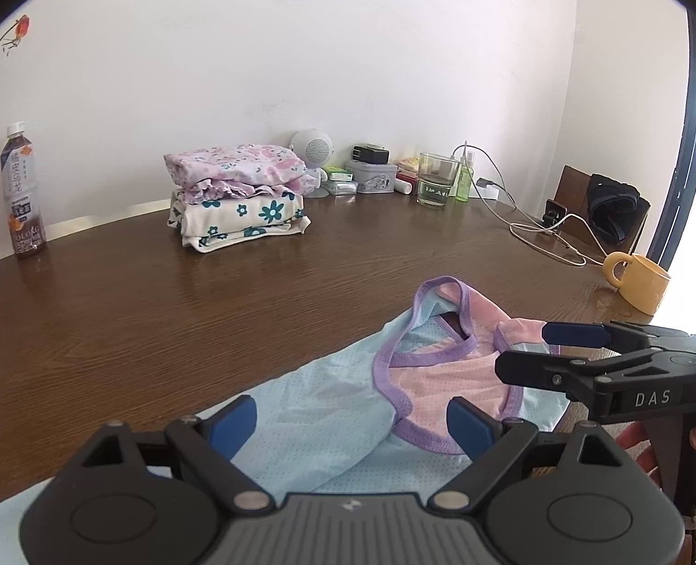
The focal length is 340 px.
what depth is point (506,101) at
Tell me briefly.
Approximately 95.1 centimeters.
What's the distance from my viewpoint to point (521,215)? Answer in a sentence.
It's about 80.1 centimeters away.
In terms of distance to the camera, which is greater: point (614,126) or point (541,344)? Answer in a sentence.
The farther one is point (614,126).
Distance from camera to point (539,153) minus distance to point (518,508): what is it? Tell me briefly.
Around 117.2 centimeters deeper.
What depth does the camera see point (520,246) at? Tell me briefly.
Roughly 57.0 centimeters.
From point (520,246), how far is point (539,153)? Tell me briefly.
Around 95.9 centimeters.
